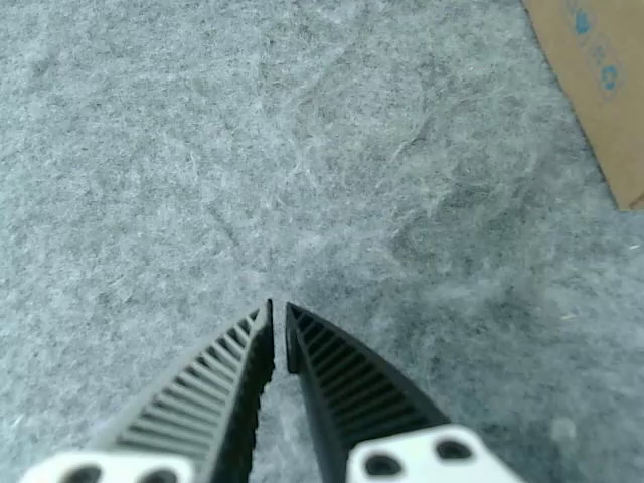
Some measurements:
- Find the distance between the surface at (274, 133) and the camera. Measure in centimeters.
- 19.1 cm
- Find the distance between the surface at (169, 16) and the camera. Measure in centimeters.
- 22.2 cm
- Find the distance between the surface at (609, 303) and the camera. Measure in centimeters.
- 15.2 cm
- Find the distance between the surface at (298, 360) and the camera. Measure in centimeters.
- 11.2 cm
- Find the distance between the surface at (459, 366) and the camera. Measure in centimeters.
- 15.1 cm
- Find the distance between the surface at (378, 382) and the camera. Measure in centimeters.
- 9.2 cm
